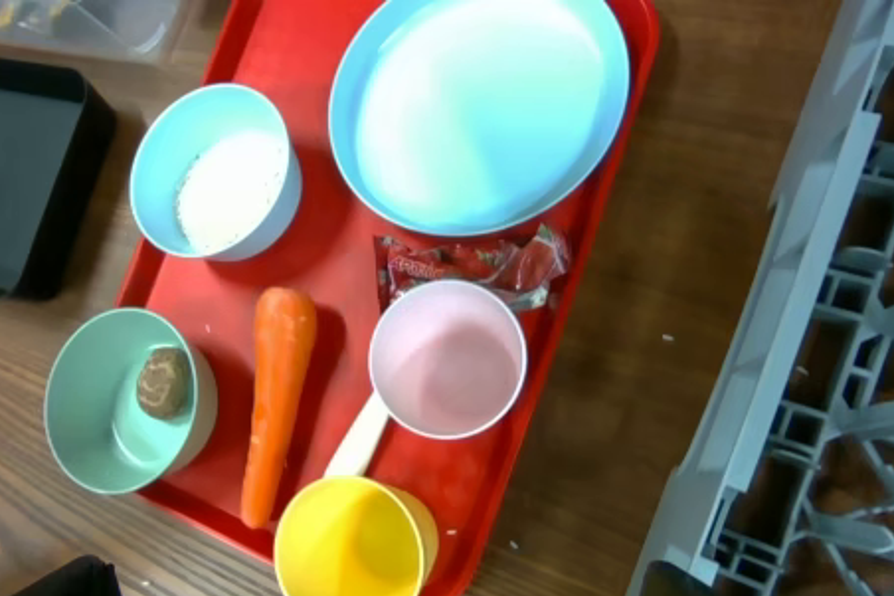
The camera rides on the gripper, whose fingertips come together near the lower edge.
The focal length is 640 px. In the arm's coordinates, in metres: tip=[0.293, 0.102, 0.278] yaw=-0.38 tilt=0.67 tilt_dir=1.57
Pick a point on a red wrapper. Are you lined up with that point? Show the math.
Red wrapper: at (517, 268)
Going straight down, the gripper lands at: (514, 505)
Error right in the image ~ 0.009 m
Error up in the image ~ 0.128 m
Image right, in the arm's axes = (cos(yaw), sin(yaw)) = (cos(-0.38), sin(-0.38)) = (0.929, -0.371)
Image up, in the arm's axes = (-sin(yaw), cos(yaw)) = (0.371, 0.929)
Move = error right * image right + error up * image up = 0.009 * (0.929, -0.371) + 0.128 * (0.371, 0.929) = (0.056, 0.116) m
Target = tip + move = (0.293, 0.102) + (0.056, 0.116) = (0.349, 0.218) m
Distance to move = sqrt(0.056**2 + 0.116**2) = 0.129 m
Lined up (within 0.02 m)? 0.129 >= 0.02, so no
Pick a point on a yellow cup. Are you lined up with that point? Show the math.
Yellow cup: at (358, 535)
Going straight down, the gripper lands at: (514, 505)
Error right in the image ~ -0.089 m
Error up in the image ~ -0.018 m
Image right, in the arm's axes = (cos(yaw), sin(yaw)) = (cos(-0.38), sin(-0.38)) = (0.929, -0.371)
Image up, in the arm's axes = (-sin(yaw), cos(yaw)) = (0.371, 0.929)
Move = error right * image right + error up * image up = -0.089 * (0.929, -0.371) + (-0.018) * (0.371, 0.929) = (-0.089, 0.016) m
Target = tip + move = (0.293, 0.102) + (-0.089, 0.016) = (0.204, 0.118) m
Distance to move = sqrt((-0.089)**2 + 0.016**2) = 0.090 m
Lined up (within 0.02 m)? 0.090 >= 0.02, so no
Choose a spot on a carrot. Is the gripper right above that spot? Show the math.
Carrot: at (283, 309)
Going straight down, the gripper lands at: (514, 505)
Error right in the image ~ -0.130 m
Error up in the image ~ 0.114 m
Image right, in the arm's axes = (cos(yaw), sin(yaw)) = (cos(-0.38), sin(-0.38)) = (0.929, -0.371)
Image up, in the arm's axes = (-sin(yaw), cos(yaw)) = (0.371, 0.929)
Move = error right * image right + error up * image up = -0.130 * (0.929, -0.371) + 0.114 * (0.371, 0.929) = (-0.078, 0.154) m
Target = tip + move = (0.293, 0.102) + (-0.078, 0.154) = (0.215, 0.256) m
Distance to move = sqrt((-0.078)**2 + 0.154**2) = 0.173 m
Lined up (within 0.02 m)? 0.173 >= 0.02, so no
